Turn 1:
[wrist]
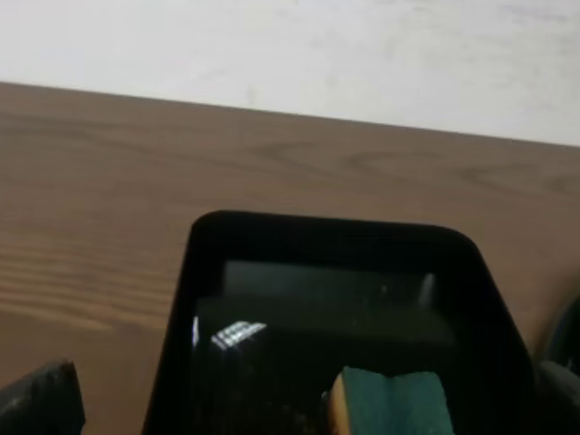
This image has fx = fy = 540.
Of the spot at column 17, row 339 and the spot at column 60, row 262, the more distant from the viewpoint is the spot at column 60, row 262.
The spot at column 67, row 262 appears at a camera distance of 0.362 m.
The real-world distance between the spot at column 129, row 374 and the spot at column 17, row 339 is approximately 0.069 m.
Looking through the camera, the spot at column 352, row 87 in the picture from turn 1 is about 0.565 m away.
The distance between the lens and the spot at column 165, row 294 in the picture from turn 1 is 0.346 m.
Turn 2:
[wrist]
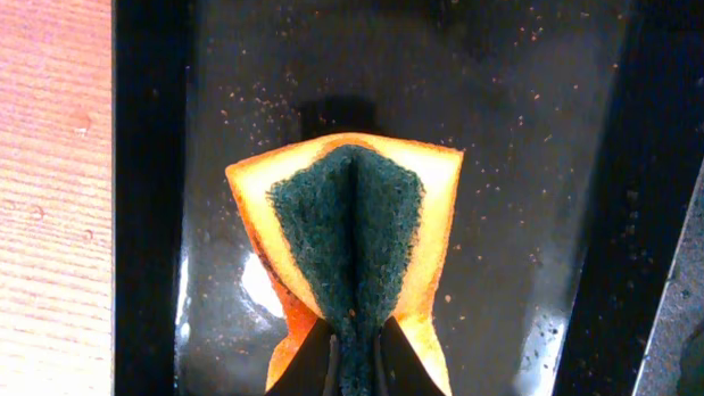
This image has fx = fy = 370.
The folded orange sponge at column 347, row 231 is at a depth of 0.079 m.
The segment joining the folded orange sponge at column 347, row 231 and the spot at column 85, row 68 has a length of 0.132 m.
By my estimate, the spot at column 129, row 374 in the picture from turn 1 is 0.293 m from the camera.
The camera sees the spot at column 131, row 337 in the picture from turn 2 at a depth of 0.126 m.
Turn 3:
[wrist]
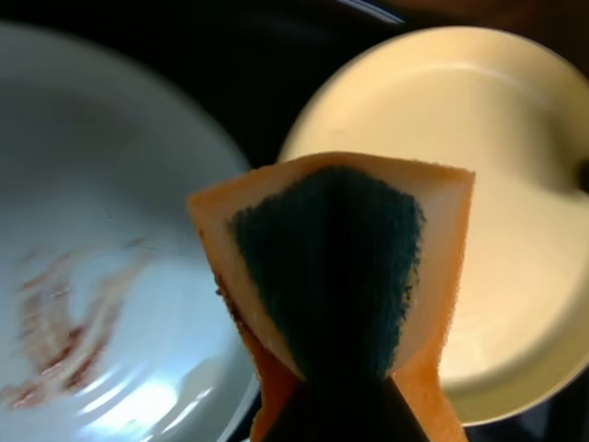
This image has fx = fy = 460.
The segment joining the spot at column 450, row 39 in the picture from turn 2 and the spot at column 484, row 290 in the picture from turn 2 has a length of 0.108 m.
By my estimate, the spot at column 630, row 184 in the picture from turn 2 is 0.142 m from the camera.
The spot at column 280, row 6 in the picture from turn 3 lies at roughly 0.212 m from the camera.
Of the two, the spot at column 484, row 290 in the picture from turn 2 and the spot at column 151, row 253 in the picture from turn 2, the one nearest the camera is the spot at column 151, row 253 in the picture from turn 2.
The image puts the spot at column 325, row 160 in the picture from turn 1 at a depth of 0.509 m.
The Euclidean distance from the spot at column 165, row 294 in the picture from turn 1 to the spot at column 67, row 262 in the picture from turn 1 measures 0.073 m.
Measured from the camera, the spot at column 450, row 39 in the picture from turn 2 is 0.144 m away.
